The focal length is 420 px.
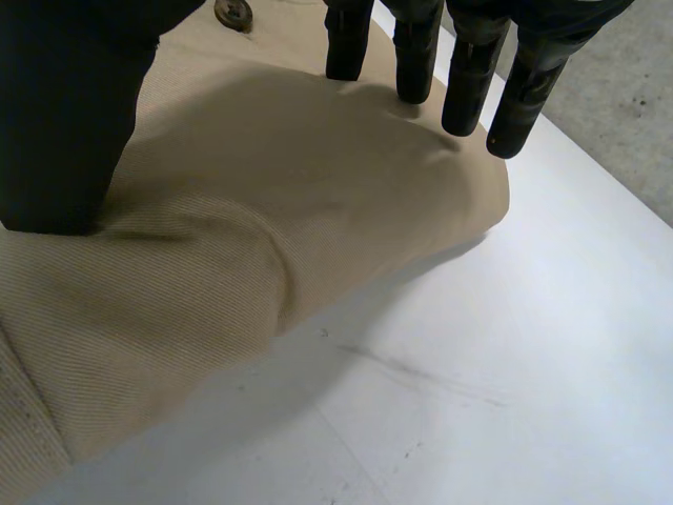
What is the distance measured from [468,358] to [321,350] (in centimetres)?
7.3

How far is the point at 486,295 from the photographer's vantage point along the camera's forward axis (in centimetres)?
22.1

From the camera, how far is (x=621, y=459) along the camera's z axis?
0.191 meters

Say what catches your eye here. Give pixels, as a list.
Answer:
- button (233, 12)
- trousers (264, 210)

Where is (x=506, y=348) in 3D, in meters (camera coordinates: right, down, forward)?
(0.085, 0.049, 0.202)

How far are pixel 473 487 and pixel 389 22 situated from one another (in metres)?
0.464

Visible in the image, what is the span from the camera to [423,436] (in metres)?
0.151

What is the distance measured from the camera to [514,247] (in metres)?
0.268

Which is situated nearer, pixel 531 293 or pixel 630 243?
pixel 531 293

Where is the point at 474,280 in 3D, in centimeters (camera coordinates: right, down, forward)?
(7.7, 1.7, 22.4)

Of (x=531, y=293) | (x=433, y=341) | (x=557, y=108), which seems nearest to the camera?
(x=433, y=341)

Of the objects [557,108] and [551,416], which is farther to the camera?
[557,108]

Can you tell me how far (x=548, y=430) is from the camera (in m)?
0.181

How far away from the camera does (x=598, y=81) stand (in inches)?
19.82

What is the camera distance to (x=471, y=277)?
0.226 meters

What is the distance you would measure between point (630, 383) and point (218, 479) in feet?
0.769

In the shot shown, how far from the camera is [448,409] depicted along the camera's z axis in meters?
0.163

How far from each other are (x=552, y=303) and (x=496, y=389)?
0.094 metres
